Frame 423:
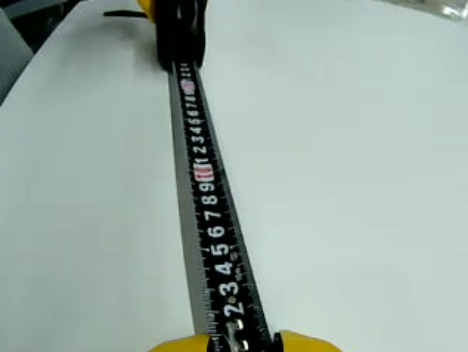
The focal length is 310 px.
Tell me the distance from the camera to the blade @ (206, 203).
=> 168 millimeters
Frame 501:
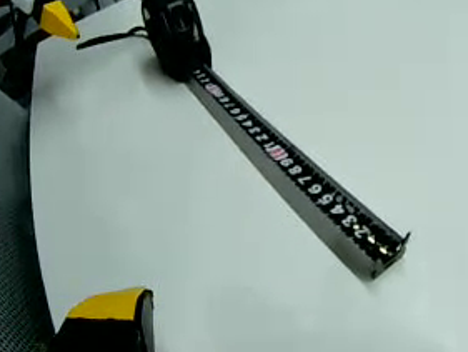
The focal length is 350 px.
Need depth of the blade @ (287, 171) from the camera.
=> 216 millimeters
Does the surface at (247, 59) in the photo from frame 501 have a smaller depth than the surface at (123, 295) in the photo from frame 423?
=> no
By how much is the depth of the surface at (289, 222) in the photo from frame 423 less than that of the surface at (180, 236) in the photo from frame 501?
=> 42 millimeters
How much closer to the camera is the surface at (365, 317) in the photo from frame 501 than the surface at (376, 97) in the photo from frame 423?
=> 118 millimeters
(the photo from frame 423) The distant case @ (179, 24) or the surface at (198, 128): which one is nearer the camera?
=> the surface at (198, 128)
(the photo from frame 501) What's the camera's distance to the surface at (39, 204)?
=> 266 millimeters
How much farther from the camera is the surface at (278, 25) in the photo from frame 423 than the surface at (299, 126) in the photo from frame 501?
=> 138 millimeters
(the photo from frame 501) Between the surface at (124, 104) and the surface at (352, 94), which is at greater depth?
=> the surface at (124, 104)
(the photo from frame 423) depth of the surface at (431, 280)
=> 141 millimeters
